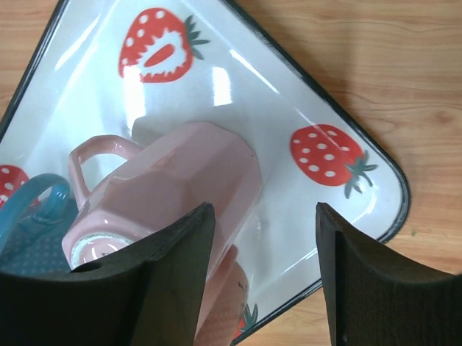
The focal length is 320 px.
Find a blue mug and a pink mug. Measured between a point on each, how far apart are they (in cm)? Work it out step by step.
Blue mug: at (18, 250), depth ~ 22.1 cm
Pink mug: at (196, 167), depth ~ 17.1 cm
Difference across the image ~ 15.0 cm
Depth difference = 22.1 - 17.1 = 5.0 cm
Distance = sqrt(difference across the image**2 + depth difference**2) = sqrt(15.0**2 + 5.0**2) = 15.8 cm
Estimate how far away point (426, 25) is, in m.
0.184
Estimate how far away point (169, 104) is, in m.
0.226
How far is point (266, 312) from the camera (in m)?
0.274
